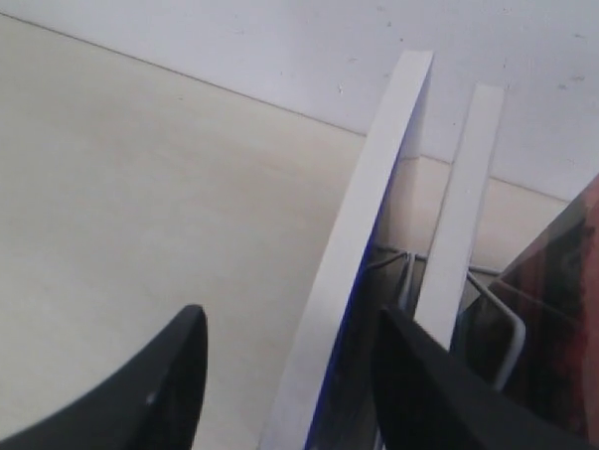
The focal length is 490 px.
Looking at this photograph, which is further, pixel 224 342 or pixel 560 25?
pixel 224 342

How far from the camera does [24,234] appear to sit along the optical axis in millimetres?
403

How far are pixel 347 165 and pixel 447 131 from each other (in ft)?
0.272

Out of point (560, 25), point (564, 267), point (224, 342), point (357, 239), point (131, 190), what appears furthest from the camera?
point (131, 190)

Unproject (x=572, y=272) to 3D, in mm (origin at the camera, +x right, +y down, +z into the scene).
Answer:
(91, 16, 165)

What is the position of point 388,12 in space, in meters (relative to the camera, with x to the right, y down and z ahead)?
(0.054, -0.129, 0.296)

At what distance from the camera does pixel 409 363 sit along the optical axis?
0.093 m

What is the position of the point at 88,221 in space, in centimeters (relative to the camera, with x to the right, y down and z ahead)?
(-17.3, -0.3, 40.3)

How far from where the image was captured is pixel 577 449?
6.6cm

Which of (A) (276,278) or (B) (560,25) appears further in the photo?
(A) (276,278)

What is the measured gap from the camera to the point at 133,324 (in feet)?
1.179

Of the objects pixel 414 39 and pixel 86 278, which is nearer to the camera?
pixel 414 39

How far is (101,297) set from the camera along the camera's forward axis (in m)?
0.371

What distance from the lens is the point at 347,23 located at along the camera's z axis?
318mm

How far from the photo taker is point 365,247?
0.145 meters

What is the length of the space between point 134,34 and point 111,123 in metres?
0.084

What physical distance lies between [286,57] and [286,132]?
0.069 metres

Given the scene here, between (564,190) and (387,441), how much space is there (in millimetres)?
313

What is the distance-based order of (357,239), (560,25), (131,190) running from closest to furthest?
1. (357,239)
2. (560,25)
3. (131,190)

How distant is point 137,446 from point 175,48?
0.420m

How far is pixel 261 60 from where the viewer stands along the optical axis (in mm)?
390

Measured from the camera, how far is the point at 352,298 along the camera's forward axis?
0.145m

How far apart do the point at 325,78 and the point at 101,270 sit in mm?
228
